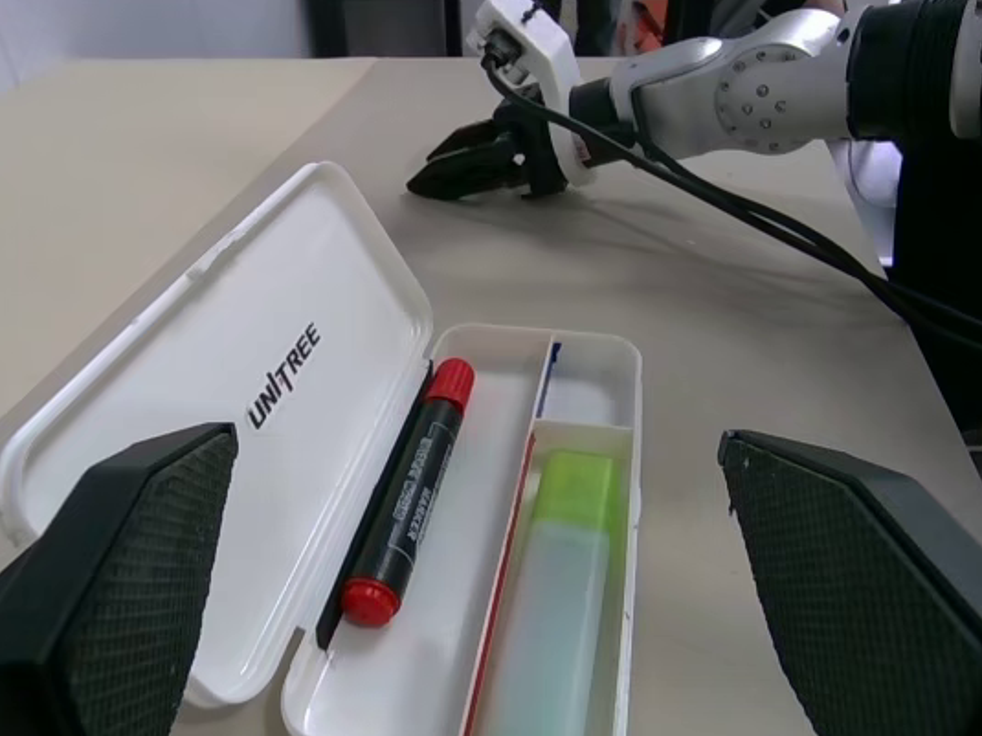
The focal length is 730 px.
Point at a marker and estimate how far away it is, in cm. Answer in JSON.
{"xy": [373, 591], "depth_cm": 21.1}
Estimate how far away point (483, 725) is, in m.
0.182
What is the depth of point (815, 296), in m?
0.339
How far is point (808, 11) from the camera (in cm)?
33.5
